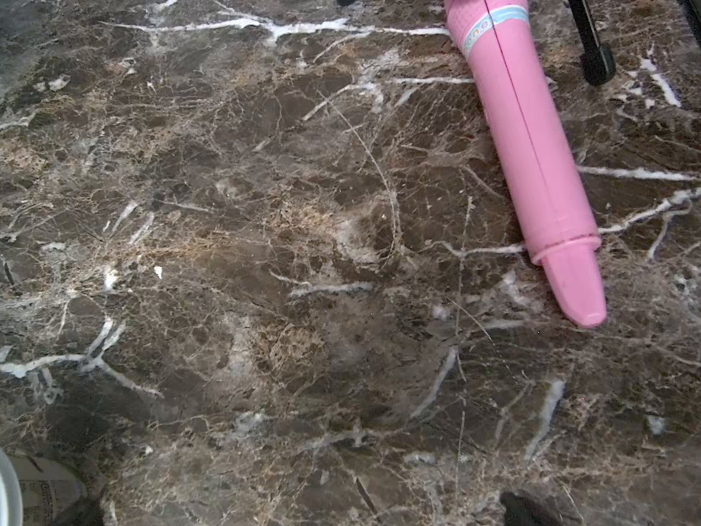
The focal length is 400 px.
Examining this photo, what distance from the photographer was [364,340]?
0.222 m

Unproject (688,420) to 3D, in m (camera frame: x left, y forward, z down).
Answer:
(-0.164, 0.216, 0.073)

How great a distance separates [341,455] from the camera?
0.199m

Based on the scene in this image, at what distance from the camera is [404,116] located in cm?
27.9

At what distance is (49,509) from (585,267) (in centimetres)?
27.3

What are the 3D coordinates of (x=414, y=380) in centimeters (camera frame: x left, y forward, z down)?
(-3.3, 21.6, 5.9)

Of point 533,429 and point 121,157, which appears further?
point 121,157

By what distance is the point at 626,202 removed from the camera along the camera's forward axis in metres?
0.260

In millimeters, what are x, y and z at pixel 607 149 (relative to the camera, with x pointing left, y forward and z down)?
(-156, 273, -64)

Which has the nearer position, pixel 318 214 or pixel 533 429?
pixel 533 429

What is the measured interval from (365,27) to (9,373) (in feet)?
1.056

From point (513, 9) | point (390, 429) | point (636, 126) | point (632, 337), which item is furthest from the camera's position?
point (636, 126)

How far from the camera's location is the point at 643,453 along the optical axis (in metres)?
0.209

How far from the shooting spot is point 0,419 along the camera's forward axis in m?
0.195

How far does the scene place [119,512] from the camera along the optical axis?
18.3cm

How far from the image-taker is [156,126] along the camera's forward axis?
0.887ft

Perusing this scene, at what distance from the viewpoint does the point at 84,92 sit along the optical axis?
0.279 metres

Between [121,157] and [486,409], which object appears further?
[121,157]

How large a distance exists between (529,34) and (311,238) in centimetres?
17.1

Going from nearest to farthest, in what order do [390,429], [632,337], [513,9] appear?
[390,429] → [632,337] → [513,9]

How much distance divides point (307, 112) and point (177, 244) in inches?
4.82

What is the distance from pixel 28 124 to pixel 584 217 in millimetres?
364

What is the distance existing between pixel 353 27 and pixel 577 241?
8.30 inches
